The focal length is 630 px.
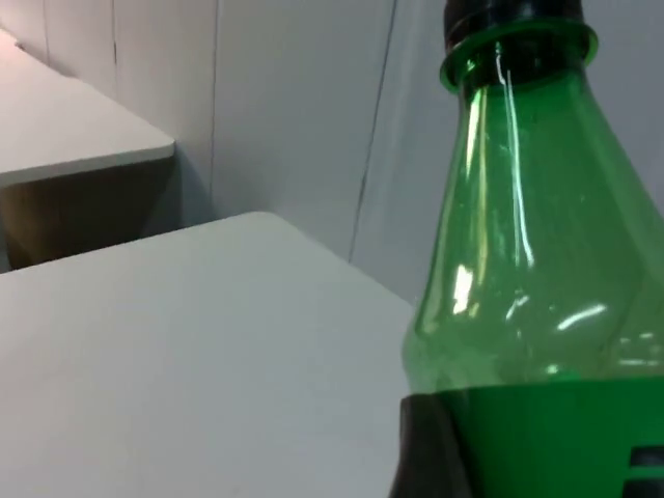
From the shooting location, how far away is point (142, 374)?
2.295 feet

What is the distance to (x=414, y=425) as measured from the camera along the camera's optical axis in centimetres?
10.0

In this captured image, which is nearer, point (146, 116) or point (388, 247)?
point (388, 247)

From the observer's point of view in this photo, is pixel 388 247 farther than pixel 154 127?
No

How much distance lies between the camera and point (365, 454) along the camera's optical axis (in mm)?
643

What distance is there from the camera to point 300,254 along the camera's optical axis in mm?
978

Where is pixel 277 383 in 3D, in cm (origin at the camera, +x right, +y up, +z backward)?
(-6.1, -13.2, -71.8)

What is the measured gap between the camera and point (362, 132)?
866mm

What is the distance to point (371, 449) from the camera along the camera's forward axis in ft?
2.138

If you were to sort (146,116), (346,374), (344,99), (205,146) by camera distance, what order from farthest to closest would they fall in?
1. (146,116)
2. (205,146)
3. (344,99)
4. (346,374)

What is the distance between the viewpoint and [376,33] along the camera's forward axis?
2.613 ft

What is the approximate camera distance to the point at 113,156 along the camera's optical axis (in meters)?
1.208

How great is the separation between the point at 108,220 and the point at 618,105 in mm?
1118

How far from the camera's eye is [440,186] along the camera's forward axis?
0.801 m

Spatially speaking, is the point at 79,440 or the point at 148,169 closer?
the point at 79,440

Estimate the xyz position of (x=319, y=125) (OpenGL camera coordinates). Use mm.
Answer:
(-17, 209, -930)

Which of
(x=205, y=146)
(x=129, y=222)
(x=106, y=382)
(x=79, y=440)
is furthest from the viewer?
(x=129, y=222)

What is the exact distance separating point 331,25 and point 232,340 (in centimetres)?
43.8

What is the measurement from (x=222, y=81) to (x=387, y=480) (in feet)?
2.421

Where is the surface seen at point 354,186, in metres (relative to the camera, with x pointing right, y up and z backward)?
(0.034, 0.117, -0.913)

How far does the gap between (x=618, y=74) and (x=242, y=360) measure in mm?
495

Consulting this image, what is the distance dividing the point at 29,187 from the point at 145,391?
0.883 m

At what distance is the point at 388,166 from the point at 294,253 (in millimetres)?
216
